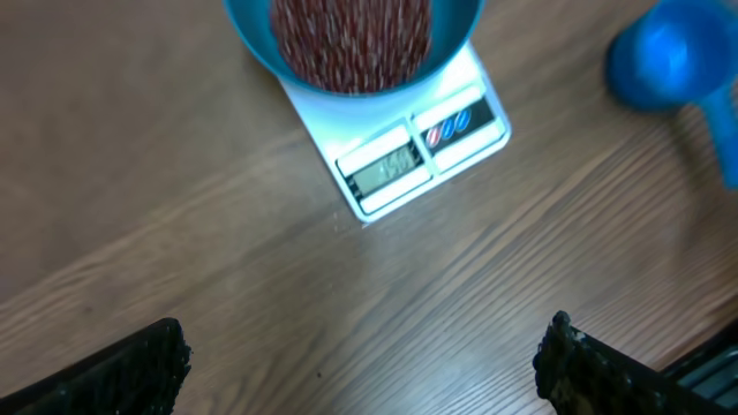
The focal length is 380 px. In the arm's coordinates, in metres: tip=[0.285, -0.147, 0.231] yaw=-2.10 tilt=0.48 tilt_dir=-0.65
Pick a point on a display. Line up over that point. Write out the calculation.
Display: at (398, 161)
Going straight down, the gripper lands at: (352, 250)
Offset right in the picture ≈ 0.038 m
Offset up in the picture ≈ 0.076 m
Picture right, in the arm's axes = (cos(yaw), sin(yaw)) = (cos(-2.10), sin(-2.10)) = (-0.505, -0.863)
Picture up, in the arm's axes = (-sin(yaw), cos(yaw)) = (0.863, -0.505)
Move = offset right × picture right + offset up × picture up = 0.038 × (-0.505, -0.863) + 0.076 × (0.863, -0.505) = (0.046, -0.071) m
Target = tip + move = (0.285, -0.147) + (0.046, -0.071) = (0.331, -0.218) m
Distance to move = √(0.046² + (-0.071)²) = 0.085 m
Lined up before the move (within 0.02 m)? 0.085 ≥ 0.02, so no
